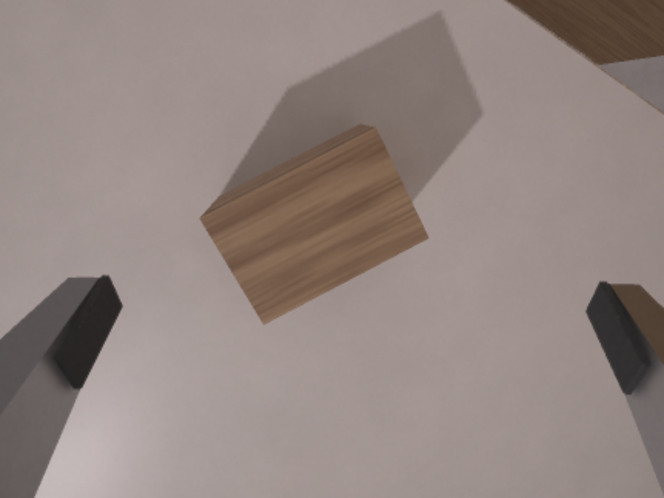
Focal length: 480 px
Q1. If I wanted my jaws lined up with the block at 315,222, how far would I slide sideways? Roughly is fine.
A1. Left: 2 cm.

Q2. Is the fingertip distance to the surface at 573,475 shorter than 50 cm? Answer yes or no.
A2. Yes.

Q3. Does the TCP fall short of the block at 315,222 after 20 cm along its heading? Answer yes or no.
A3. No.

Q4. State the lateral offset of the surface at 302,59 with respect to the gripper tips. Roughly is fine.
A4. Left: 3 cm.

